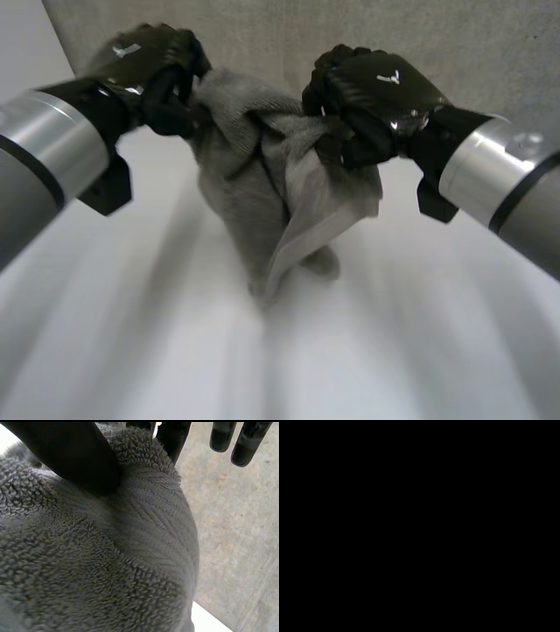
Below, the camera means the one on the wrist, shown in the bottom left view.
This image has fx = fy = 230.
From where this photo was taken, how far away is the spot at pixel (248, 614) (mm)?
645 millimeters
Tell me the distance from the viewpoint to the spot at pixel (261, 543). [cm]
64.1 centimeters
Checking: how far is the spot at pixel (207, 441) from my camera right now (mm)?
799 millimeters
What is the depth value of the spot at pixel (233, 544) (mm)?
697 millimeters
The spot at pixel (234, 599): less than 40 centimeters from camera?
nope
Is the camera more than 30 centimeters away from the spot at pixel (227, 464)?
yep
